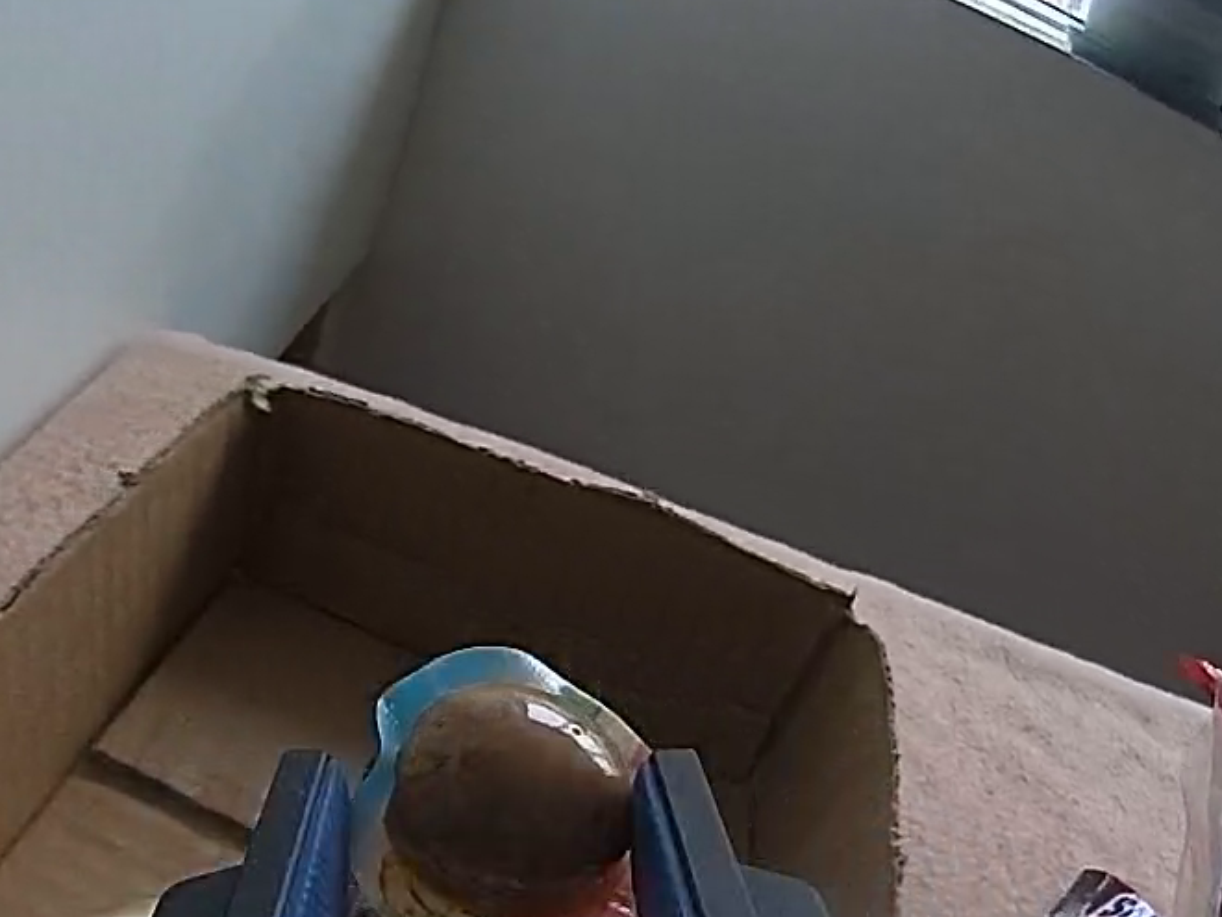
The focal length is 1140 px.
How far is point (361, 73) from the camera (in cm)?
59.4
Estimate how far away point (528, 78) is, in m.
0.731
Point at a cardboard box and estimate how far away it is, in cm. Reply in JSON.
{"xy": [187, 582], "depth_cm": 26.6}
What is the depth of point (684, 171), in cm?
74.3
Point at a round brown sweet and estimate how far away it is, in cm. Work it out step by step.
Position in the image: (506, 808)
Edge pixels: (408, 735), (604, 875)
Span in pixels = √((604 - 408)² + (875 - 735)²) = 241 px
Actual span ≈ 2.6 cm
Depth = focal length × actual span / span in pixels = 1140 × 2.6 / 241 = 12.3 cm
